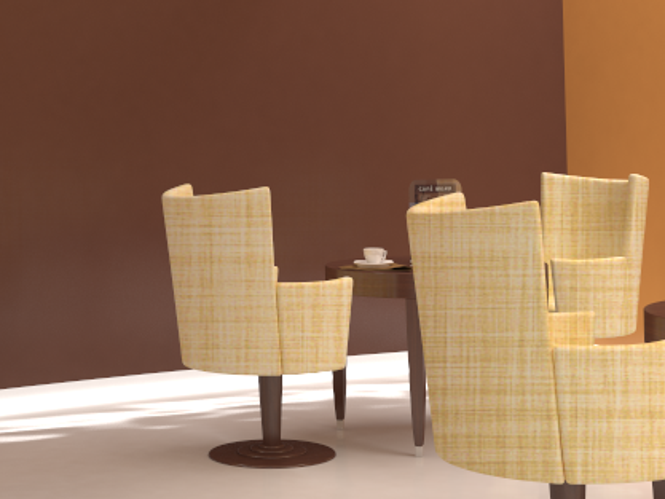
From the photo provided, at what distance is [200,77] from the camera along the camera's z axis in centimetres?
677

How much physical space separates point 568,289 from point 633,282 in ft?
1.07

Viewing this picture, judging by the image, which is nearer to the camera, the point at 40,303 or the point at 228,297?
the point at 228,297

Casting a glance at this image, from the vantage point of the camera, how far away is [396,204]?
734cm

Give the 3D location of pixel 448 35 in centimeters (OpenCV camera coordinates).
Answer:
(61, -112, 742)

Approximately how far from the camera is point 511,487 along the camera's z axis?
4.95m

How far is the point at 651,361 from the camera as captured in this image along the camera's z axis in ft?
11.4

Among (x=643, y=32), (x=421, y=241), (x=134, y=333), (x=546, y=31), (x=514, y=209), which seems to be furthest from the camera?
(x=546, y=31)

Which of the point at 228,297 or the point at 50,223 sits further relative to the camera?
the point at 50,223

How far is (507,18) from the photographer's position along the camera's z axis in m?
7.57

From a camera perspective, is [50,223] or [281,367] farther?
[50,223]

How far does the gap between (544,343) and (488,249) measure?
25cm

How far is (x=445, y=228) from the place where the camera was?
352 centimetres

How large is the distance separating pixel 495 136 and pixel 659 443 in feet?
13.8

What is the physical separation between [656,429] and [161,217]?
3.61 meters

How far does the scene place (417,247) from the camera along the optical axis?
3.67 metres

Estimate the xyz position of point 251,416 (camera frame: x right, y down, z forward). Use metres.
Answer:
(-0.35, 0.72, 6.18)

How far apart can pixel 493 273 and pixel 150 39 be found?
140 inches

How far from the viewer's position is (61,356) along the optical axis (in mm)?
6446

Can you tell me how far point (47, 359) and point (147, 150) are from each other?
1082 mm

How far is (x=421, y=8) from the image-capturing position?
7345mm

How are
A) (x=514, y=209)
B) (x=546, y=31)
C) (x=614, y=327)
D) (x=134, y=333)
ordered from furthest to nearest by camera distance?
(x=546, y=31) → (x=134, y=333) → (x=614, y=327) → (x=514, y=209)

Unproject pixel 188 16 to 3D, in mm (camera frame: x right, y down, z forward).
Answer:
(-686, -1118, 6721)
